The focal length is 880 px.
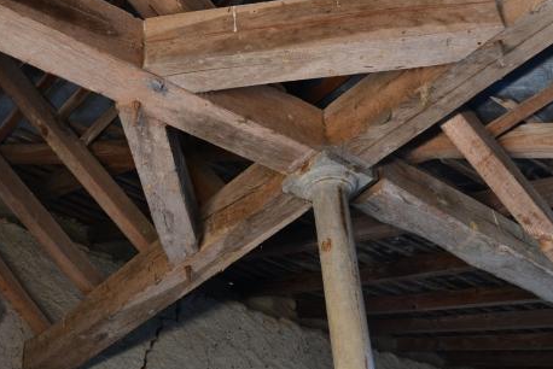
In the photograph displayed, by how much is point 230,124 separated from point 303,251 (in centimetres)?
161

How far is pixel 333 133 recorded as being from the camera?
2412mm

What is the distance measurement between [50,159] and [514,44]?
1.80 m

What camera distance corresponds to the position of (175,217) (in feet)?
8.30

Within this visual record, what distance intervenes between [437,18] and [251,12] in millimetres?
428

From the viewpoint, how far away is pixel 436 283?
398cm

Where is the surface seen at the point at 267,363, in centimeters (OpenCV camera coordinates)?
(-4, 81, 398)

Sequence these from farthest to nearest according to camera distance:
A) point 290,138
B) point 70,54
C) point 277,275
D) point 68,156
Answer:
point 277,275 > point 68,156 > point 290,138 > point 70,54

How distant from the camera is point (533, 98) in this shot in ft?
8.15

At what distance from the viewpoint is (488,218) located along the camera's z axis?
279 centimetres

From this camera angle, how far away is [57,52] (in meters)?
1.94

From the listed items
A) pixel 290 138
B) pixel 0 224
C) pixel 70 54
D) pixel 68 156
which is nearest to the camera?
pixel 70 54

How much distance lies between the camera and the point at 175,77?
6.79ft

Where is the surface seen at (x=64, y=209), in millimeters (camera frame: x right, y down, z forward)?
(-899, 105, 3722)

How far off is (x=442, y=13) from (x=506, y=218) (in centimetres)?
103

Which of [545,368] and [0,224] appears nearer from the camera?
[0,224]

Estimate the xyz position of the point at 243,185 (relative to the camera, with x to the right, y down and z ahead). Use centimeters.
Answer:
(-10, 0, 263)

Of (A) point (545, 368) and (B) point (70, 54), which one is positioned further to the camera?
(A) point (545, 368)

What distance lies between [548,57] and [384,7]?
1.85 feet

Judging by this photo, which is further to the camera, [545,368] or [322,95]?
[545,368]

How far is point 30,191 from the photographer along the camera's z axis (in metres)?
3.27

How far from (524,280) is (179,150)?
1.23 meters

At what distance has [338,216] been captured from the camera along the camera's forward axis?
238 centimetres
